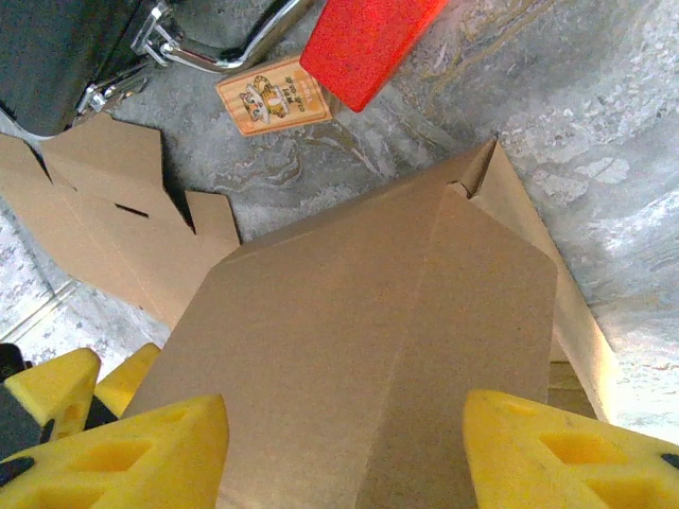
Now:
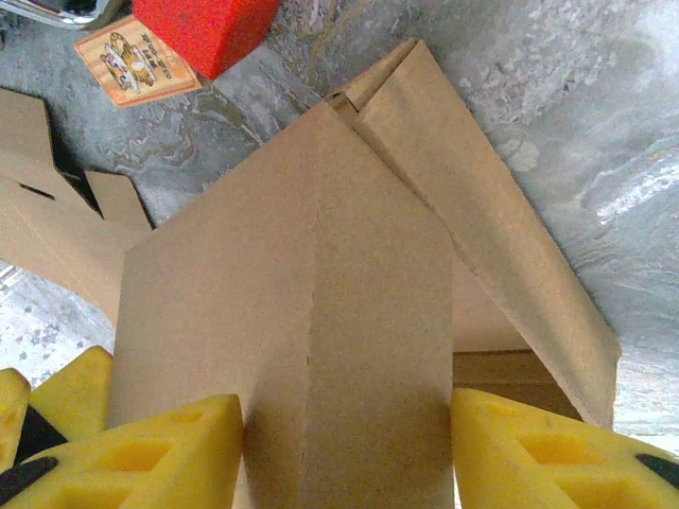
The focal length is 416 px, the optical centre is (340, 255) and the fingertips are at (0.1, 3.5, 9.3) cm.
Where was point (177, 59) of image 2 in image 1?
[314, 96]
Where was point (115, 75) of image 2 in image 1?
[249, 109]
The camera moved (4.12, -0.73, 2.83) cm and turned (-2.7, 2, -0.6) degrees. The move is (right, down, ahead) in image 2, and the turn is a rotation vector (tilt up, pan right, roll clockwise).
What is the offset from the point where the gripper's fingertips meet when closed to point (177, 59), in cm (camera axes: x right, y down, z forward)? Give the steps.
Match in image 1: (314, 96)
Lens distortion: small
With the camera's turn undone = (314, 96) rotated by (2.7, -2, 0.6) degrees = (301, 72)
Parallax in x = 301 - 177 = 124 px
Pixels from centre = 301 - 340 = -39 px
Depth = (focal length · move right - pixels from centre · move ahead) / parallax = (416 · 4.12 - (-39) · 2.83) / 124 = (1713.92 - (-110.37)) / 124 = 1824.29 / 124 = 14.7 cm
Right of the camera = (x - centre x) · depth / focal length = (177 - 340) · 14.7 / 416 = -5.8 cm
Down from the camera = (y - centre y) · depth / focal length = (59 - 255) · 14.7 / 416 = -6.9 cm
From the fingertips = (right, down, depth) - fingertips = (-5.8, -6.9, 14.7) - (0.1, 3.5, 9.3) = (-5.9, -10.4, 5.4) cm
Between the fingers? no
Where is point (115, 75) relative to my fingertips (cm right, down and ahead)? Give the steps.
Match in image 1: (249, 109)
Lens distortion: small
With the camera's turn undone = (249, 109) rotated by (2.7, -2, 0.6) degrees = (234, 84)
Parallax in x = 234 - 115 = 119 px
Pixels from centre = 234 - 340 = -106 px
Depth = (focal length · move right - pixels from centre · move ahead) / parallax = (416 · 4.12 - (-106) · 2.83) / 119 = (1713.92 - (-299.98)) / 119 = 2013.9 / 119 = 16.9 cm
Right of the camera ≈ -9.3 cm
Down from the camera ≈ -7.4 cm
From the fingertips = (right, down, depth) - fingertips = (-9.3, -7.4, 16.9) - (0.1, 3.5, 9.3) = (-9.4, -10.9, 7.6) cm
Between the fingers? no
